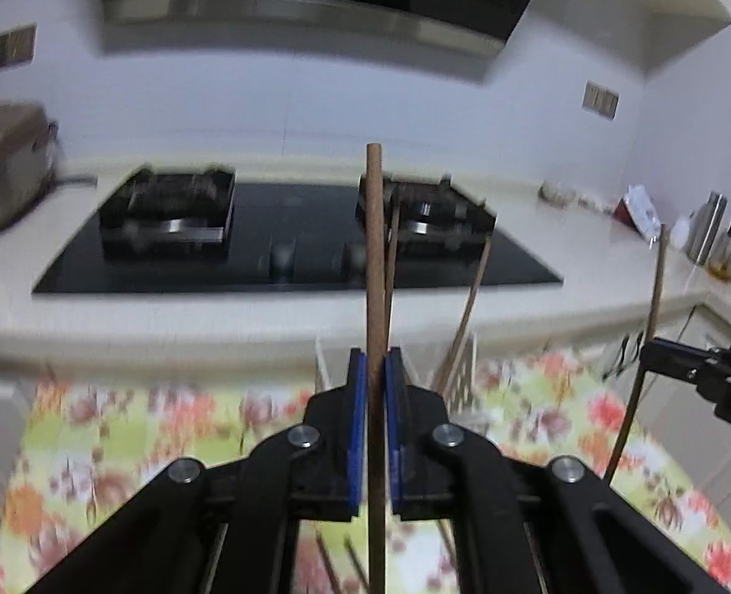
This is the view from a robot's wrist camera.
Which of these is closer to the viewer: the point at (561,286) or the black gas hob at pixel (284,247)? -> the black gas hob at pixel (284,247)
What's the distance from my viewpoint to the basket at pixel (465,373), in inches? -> 14.2 inches
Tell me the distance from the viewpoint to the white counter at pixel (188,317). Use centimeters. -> 39.4 centimeters
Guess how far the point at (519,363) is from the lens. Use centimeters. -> 56.1 centimeters
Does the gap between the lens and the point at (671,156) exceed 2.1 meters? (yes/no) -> no
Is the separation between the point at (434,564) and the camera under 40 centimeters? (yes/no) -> yes
